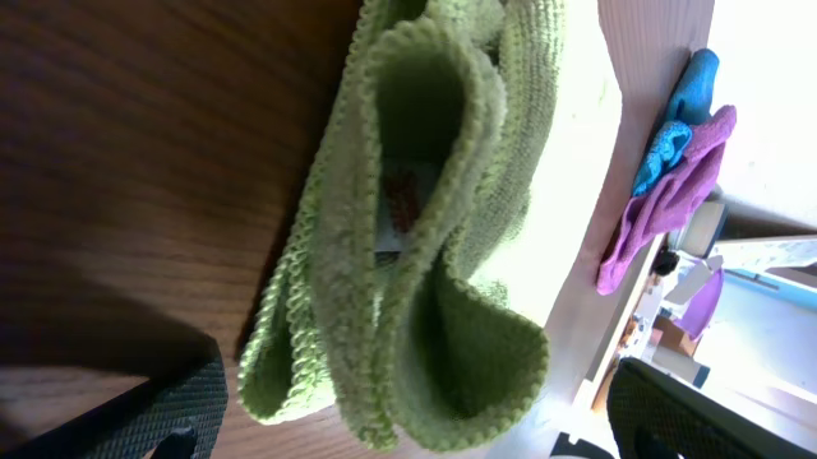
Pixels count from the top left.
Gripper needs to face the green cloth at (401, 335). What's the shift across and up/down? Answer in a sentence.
In the wrist camera view, aligning the jaws with the green cloth takes a move of 0.1 cm to the left and 2.4 cm up.

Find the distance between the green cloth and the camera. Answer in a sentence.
Along the camera's viewing axis, the green cloth is 7.3 cm out.

